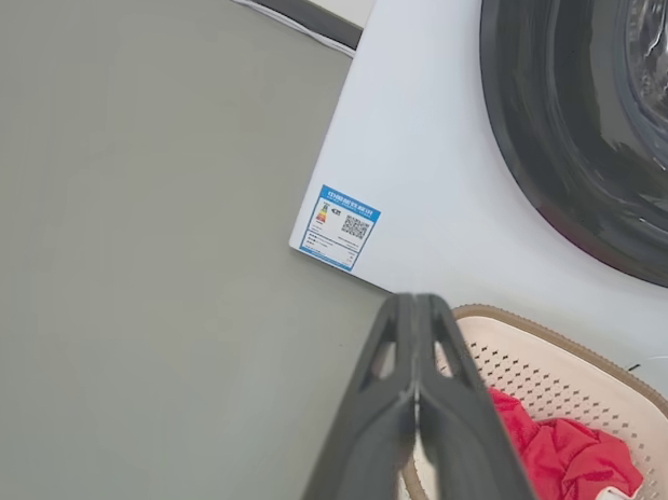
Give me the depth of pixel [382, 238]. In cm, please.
I'd estimate 61.6 centimeters.
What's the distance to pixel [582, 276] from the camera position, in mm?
550 millimeters from the camera.
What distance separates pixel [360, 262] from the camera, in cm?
Pixel [360, 262] sits about 66.0 centimeters away.
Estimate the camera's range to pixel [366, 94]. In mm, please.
Its depth is about 495 millimeters.
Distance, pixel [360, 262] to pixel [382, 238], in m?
Just about 0.057 meters.
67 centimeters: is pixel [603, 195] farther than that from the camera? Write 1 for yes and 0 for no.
0
